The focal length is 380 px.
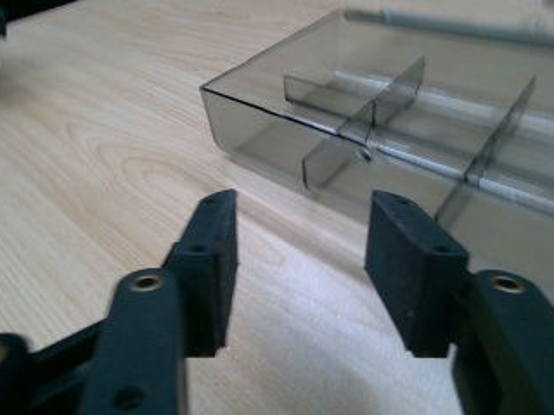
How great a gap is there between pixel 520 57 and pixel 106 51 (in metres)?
0.343

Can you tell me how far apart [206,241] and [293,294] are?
0.251 ft

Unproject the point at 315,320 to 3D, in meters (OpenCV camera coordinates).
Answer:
(0.014, 0.041, 0.136)

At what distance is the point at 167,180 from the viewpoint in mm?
204

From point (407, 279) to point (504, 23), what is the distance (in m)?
0.332

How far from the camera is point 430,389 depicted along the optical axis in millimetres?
115

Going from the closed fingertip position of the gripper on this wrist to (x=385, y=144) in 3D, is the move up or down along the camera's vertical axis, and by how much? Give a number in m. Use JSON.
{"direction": "up", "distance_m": 0.043}

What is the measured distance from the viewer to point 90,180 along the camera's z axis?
0.694 ft

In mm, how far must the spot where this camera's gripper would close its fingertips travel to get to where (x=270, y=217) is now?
64

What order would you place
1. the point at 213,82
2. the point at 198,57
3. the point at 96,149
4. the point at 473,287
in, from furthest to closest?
the point at 198,57 > the point at 96,149 > the point at 213,82 > the point at 473,287

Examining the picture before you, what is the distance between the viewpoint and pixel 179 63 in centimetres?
31.9

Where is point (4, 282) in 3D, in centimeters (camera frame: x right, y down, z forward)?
(-12.1, 3.3, 16.3)

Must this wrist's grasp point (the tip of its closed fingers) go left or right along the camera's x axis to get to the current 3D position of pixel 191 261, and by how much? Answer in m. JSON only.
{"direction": "left", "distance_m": 0.024}

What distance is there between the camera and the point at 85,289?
0.156 metres

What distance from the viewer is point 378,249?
0.300 ft

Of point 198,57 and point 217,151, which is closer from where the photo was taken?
point 217,151

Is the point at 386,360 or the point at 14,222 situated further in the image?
the point at 14,222

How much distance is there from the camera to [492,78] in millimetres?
212

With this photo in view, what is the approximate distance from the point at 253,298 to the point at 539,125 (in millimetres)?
179

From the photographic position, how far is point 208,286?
0.237 feet

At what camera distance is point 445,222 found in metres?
0.155

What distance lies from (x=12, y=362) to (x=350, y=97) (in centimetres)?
22.7

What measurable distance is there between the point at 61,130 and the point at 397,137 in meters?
0.222

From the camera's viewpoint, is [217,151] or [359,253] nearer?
[359,253]

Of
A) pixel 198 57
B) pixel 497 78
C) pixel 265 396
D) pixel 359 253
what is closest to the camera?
pixel 265 396

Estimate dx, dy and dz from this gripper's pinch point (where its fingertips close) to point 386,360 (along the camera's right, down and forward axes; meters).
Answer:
(0.029, 0.042, 0.011)

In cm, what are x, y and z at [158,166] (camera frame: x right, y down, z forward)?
(-6.8, -2.3, 21.4)
